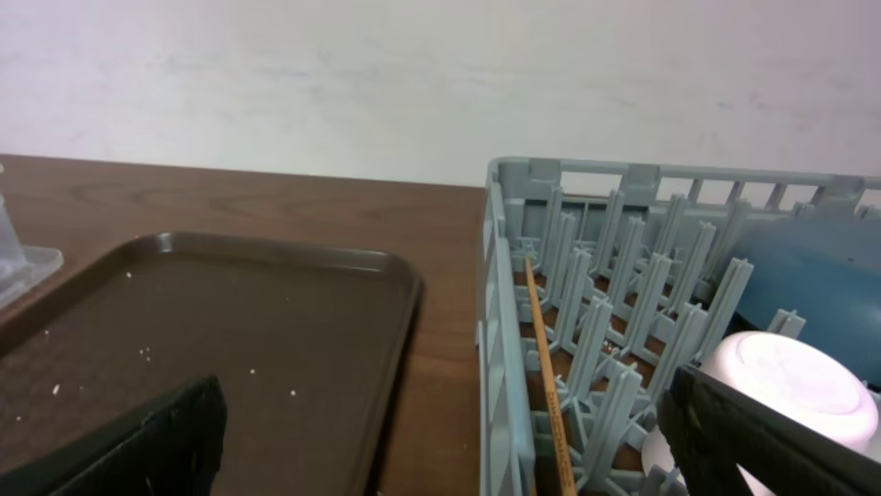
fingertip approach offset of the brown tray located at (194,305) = 25 cm
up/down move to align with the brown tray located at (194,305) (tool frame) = 13 cm down
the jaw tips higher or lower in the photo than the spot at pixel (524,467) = higher
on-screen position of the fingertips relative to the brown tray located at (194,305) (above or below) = below
